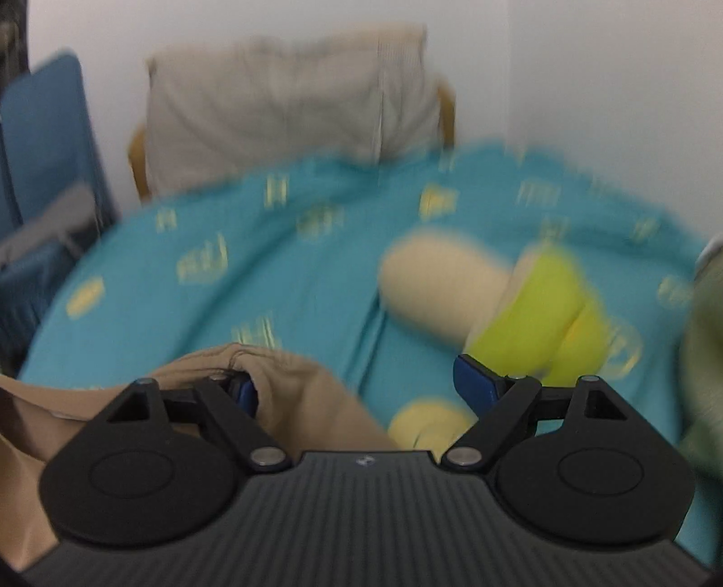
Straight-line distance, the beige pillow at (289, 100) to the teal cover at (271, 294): 0.472 metres.
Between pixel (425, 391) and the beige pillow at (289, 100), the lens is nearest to pixel (425, 391).
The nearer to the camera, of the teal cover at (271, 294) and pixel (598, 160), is the teal cover at (271, 294).
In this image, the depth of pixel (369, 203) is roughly 0.467 metres.
